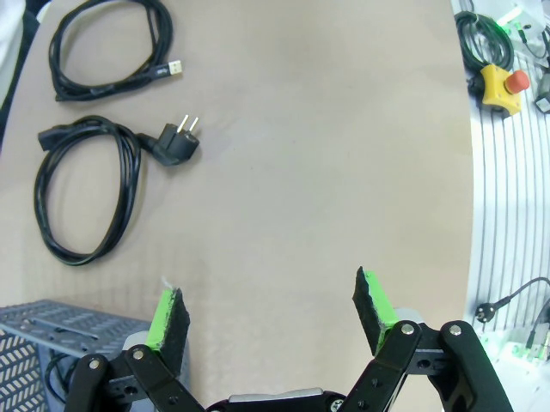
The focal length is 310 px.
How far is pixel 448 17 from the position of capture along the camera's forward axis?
1.122ft

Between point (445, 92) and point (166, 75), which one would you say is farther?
point (445, 92)

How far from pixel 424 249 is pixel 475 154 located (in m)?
0.28

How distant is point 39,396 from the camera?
263 mm

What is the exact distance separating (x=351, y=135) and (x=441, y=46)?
20.6 cm

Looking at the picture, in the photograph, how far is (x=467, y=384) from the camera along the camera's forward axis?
0.220 feet

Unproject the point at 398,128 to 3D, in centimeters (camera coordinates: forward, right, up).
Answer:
(31.7, 14.4, 9.4)

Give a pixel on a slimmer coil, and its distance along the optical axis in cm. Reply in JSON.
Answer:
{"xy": [169, 68], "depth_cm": 29.9}

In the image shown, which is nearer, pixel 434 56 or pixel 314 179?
pixel 314 179

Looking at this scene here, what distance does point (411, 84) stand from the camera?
1.065ft

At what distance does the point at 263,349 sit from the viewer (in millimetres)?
291

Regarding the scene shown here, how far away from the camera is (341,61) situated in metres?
0.32

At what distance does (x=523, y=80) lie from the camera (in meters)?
0.36

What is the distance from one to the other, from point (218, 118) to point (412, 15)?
1.006ft

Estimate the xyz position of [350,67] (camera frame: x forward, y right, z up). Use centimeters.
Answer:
(32.3, 9.3, 16.7)

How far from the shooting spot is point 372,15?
33.4 centimetres

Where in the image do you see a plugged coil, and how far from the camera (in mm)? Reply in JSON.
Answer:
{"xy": [176, 148], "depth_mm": 281}

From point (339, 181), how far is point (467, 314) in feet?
1.13
